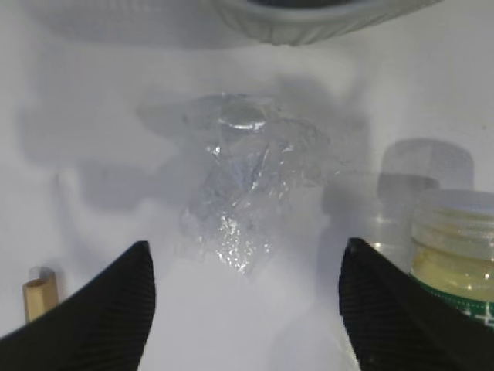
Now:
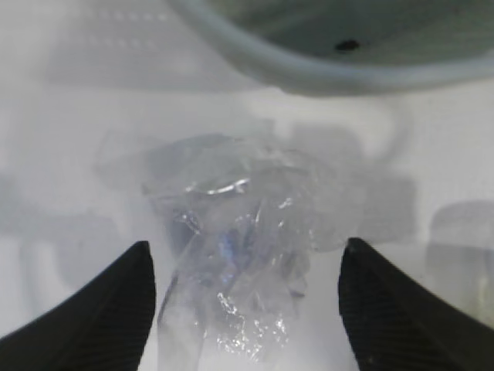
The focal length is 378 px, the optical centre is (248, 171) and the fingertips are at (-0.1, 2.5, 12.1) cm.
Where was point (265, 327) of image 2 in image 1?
[254, 247]
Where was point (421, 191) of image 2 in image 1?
[374, 129]
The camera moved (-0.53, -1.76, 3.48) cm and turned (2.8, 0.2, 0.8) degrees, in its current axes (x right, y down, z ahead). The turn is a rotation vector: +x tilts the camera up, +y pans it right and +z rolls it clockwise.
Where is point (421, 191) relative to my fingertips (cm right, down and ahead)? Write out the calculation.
Match in image 1: (374, 129)
Lens distortion: small
Corrected for the turn = (374, 129) rotated by (-2.8, -0.2, -0.8) degrees = (372, 146)
Parallax in x = 372 - 421 = -49 px
Pixels from centre = 372 - 248 = 124 px
Depth = (focal length * move right - pixels from centre * move ahead) / parallax = (378 * (-0.53) - 124 * 3.48) / (-49) = (-200.34 - 431.52) / (-49) = -631.86 / (-49) = 12.9 cm
Right of the camera = (x - centre x) * depth / focal length = (421 - 248) * 12.9 / 378 = 5.9 cm
Down from the camera = (y - centre y) * depth / focal length = (191 - 171) * 12.9 / 378 = 0.7 cm
From the fingertips = (right, down, depth) - fingertips = (5.9, 0.7, 12.9) - (-0.1, 2.5, 12.1) = (6.0, -1.8, 0.8) cm
Between the fingers? no
